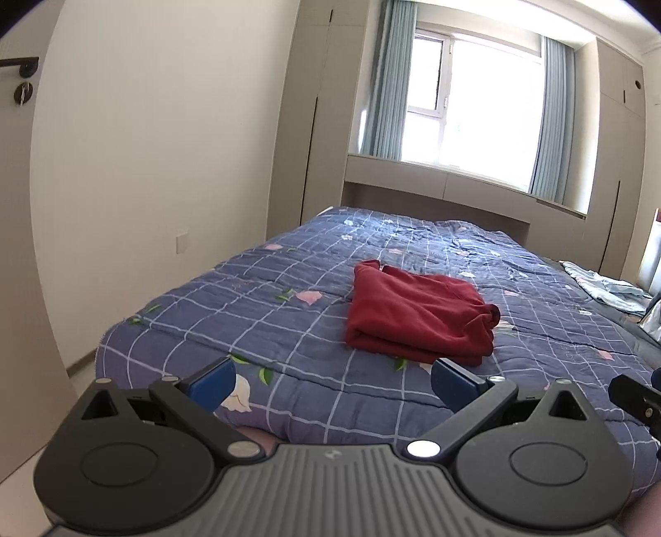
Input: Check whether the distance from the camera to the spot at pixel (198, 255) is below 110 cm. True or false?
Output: False
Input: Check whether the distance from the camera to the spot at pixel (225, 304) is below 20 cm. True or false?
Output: False
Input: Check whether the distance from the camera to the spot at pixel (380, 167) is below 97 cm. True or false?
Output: False
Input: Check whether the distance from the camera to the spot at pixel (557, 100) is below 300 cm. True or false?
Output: True
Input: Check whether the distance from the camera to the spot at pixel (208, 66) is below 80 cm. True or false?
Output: False
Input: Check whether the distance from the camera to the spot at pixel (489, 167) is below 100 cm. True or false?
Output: False
